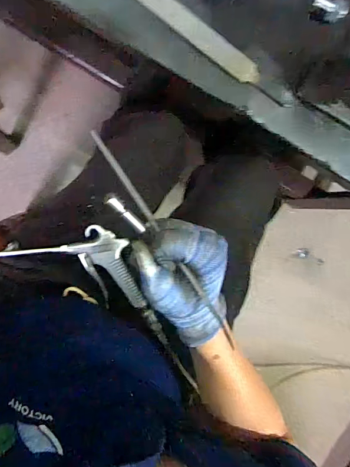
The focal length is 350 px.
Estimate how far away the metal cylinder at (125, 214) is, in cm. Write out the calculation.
Edges: (107, 196), (145, 232)
Actual size ≈ 4.1 cm
Apparent size = √((145 − 107)² + (232 − 196)²) = 52 px
Distance from the camera = focal length × actual size ÷ apparent size = 350 × 4.1 ÷ 52 = 27.6 cm
